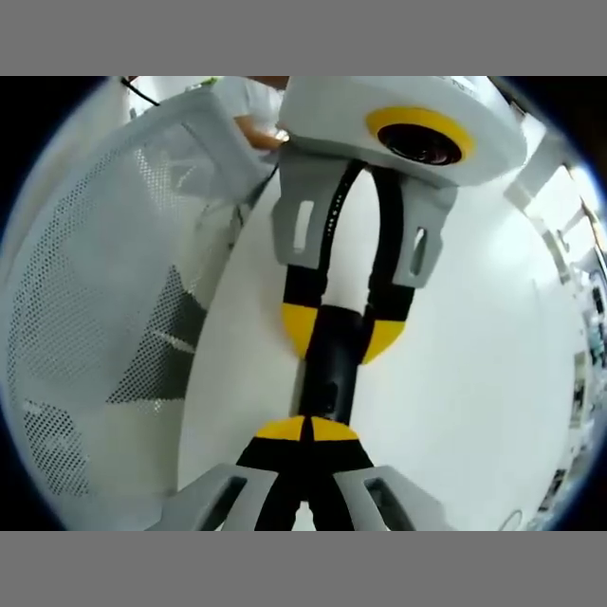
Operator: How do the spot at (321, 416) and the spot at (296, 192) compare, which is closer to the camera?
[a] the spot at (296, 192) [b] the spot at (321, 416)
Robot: [a] the spot at (296, 192)
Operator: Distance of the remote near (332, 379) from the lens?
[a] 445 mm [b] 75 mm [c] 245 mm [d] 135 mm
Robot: [d] 135 mm
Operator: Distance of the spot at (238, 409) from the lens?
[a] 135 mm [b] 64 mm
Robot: [a] 135 mm
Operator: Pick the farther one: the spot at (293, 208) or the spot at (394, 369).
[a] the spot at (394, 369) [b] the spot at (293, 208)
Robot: [a] the spot at (394, 369)
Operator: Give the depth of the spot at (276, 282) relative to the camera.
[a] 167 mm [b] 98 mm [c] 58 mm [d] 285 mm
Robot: [a] 167 mm
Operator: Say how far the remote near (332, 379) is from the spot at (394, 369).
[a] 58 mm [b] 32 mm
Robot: [a] 58 mm
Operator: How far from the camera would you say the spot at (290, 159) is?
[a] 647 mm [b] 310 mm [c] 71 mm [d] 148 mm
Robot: [c] 71 mm
